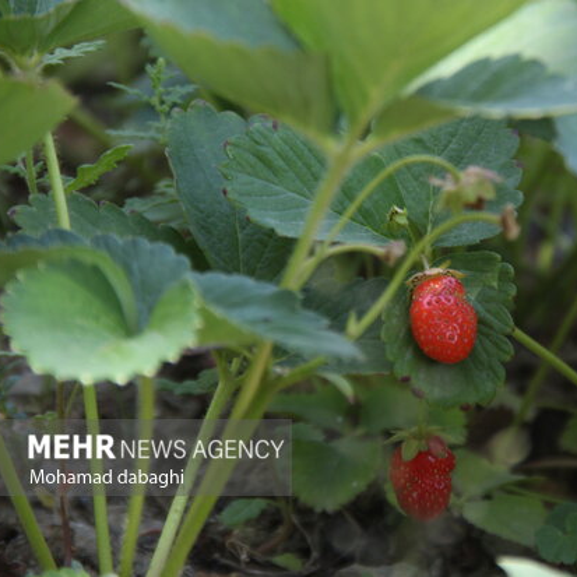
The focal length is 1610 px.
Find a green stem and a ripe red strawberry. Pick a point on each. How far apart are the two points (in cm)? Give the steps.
Green stem: at (263, 351), depth: about 40.5 cm
Ripe red strawberry: at (442, 317), depth: about 44.6 cm
Difference in the image plane: about 4.6 cm
Depth difference = 44.6 - 40.5 = 4.1 cm
Straight-line distance = sqrt(difference in the image plane^2 + depth difference^2) = sqrt(4.6^2 + 4.1^2) = 6.2 cm
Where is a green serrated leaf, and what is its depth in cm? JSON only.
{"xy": [301, 168], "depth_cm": 47.7}
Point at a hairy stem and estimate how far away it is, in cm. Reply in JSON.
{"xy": [573, 309], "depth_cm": 61.6}
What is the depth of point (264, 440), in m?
0.572
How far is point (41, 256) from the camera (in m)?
0.400
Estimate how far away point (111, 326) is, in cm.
39.4
